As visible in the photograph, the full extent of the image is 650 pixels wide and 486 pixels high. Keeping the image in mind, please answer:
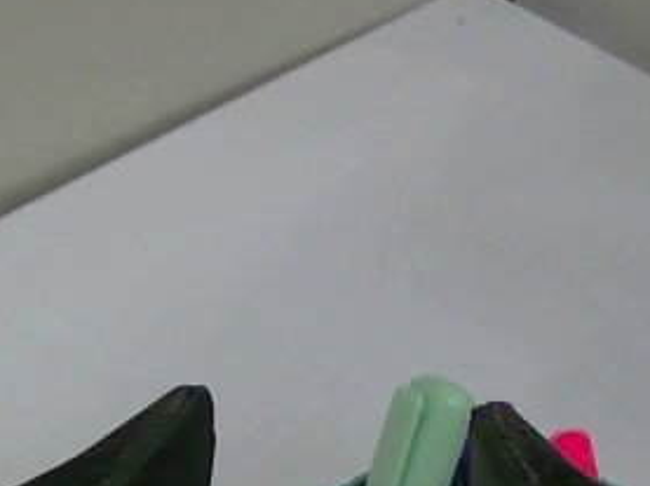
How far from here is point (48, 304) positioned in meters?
0.409

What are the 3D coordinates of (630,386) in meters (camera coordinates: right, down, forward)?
(0.150, 0.070, 0.442)

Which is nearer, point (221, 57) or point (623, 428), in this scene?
point (623, 428)

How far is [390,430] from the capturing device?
0.249 m

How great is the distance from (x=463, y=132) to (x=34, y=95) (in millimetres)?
267

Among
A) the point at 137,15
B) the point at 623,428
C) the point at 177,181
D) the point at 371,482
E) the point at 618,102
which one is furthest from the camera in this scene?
the point at 618,102

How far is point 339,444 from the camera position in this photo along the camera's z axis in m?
0.382

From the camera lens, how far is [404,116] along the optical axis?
0.581 meters

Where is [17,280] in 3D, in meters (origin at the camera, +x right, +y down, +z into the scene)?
(-0.136, 0.017, 0.416)

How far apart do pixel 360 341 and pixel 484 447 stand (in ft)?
1.014

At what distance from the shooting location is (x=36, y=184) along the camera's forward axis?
0.462m

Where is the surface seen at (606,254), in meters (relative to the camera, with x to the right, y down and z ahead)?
(0.160, 0.007, 0.518)

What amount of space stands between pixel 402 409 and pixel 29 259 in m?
0.239

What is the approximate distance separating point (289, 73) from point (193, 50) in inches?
3.86

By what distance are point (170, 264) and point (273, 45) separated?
0.183 meters

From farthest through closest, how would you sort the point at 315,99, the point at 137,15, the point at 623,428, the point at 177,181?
the point at 315,99, the point at 177,181, the point at 137,15, the point at 623,428

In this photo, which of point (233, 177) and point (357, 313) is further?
point (233, 177)

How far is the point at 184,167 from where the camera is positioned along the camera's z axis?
0.497 m

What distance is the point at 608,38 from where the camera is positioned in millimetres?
768

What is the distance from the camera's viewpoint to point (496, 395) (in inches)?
16.54

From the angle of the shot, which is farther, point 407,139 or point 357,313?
point 407,139

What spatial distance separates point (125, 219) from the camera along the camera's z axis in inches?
18.05

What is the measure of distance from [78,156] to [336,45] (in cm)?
22.1
